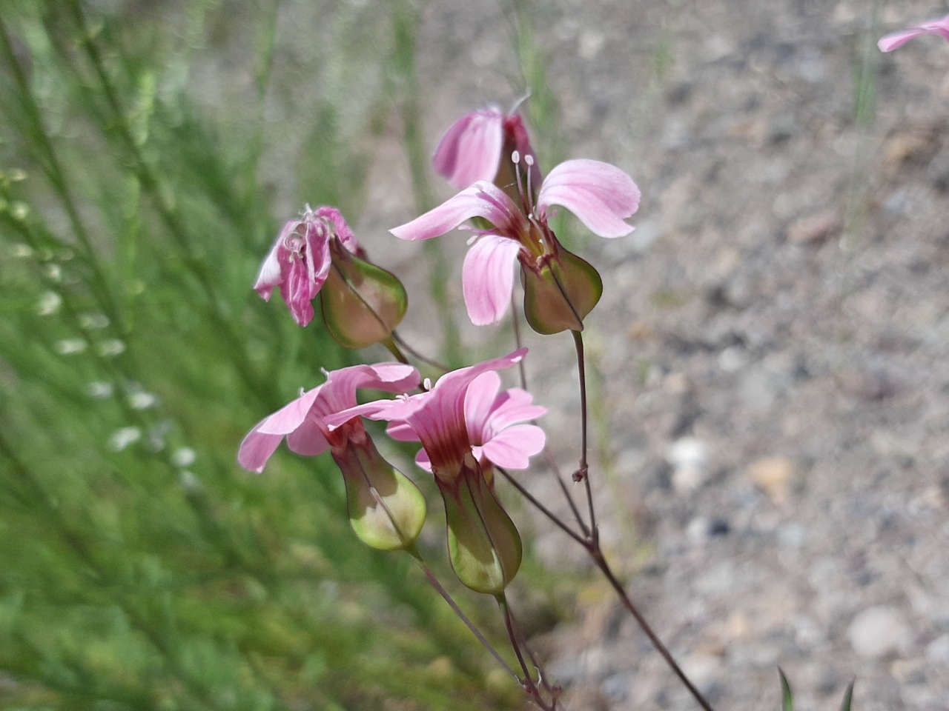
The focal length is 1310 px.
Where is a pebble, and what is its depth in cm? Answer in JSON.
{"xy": [878, 632], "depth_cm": 19.8}
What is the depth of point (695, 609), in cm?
22.2
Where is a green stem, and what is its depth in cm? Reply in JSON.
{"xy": [583, 426], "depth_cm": 13.0}
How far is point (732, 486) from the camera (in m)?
0.237
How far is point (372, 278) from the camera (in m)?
0.136
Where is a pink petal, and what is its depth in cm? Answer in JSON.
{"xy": [465, 210], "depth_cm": 12.7}
